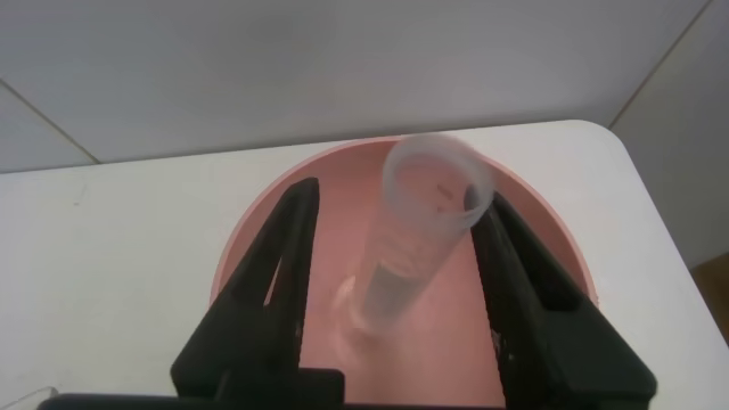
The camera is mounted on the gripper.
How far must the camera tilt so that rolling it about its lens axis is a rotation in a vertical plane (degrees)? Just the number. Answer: 61
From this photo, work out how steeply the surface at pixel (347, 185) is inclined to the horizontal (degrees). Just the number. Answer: 65
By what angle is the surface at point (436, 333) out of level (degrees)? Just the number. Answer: 11
